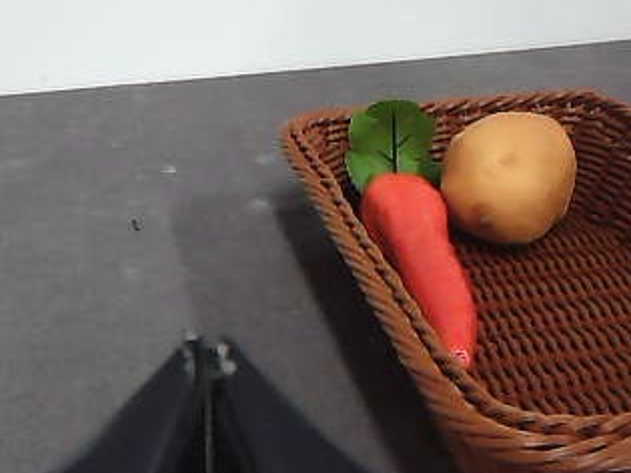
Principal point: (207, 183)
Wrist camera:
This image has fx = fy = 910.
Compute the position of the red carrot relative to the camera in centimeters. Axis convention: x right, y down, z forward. (9.3, 1.1, 43.4)
